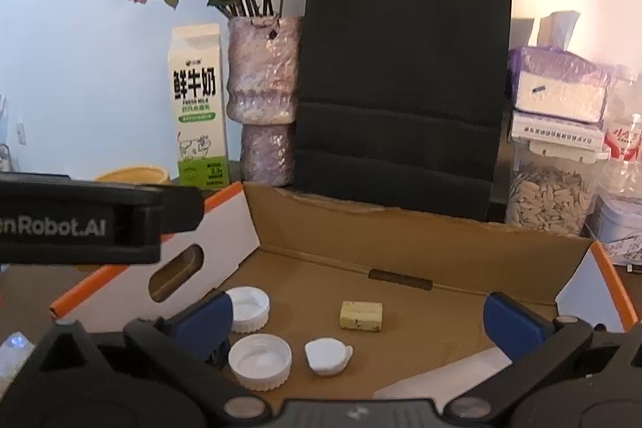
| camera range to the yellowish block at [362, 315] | 29cm |
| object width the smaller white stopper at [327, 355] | 3cm |
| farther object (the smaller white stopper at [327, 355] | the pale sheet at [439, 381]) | the smaller white stopper |
